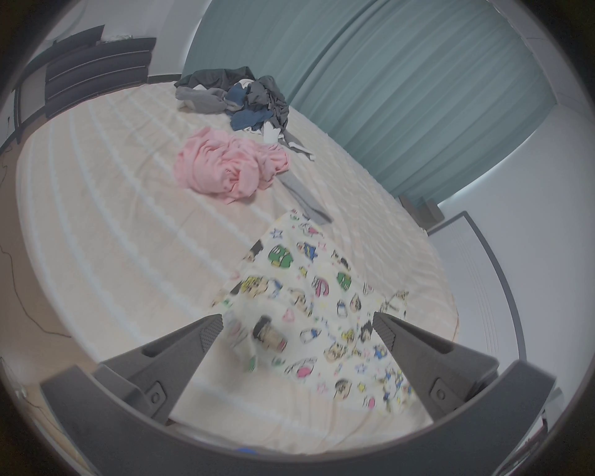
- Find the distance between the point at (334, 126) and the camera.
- Approx. 121 cm.
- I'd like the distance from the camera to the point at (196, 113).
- Approx. 40 cm.
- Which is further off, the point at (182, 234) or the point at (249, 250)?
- The point at (249, 250).
